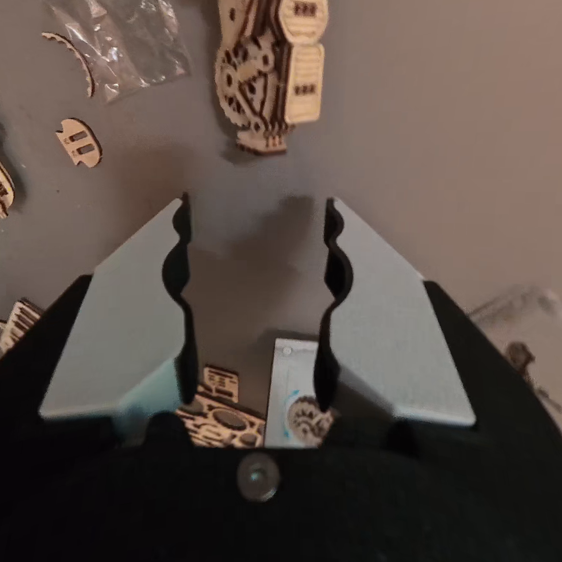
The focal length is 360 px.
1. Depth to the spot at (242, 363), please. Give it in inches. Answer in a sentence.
Seen from the camera, the spot at (242, 363) lies at a depth of 11.0 in.
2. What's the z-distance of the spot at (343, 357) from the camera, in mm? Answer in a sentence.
Seen from the camera, the spot at (343, 357) lies at a depth of 75 mm.
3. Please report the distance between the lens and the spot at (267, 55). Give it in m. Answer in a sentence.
Looking through the camera, the spot at (267, 55) is about 0.104 m away.
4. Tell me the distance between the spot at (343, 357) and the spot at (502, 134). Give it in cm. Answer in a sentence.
The straight-line distance between the spot at (343, 357) and the spot at (502, 134) is 12.2 cm.
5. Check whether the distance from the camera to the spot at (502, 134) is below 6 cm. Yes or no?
no
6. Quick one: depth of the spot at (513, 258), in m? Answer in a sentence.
In this image, the depth of the spot at (513, 258) is roughly 0.173 m.
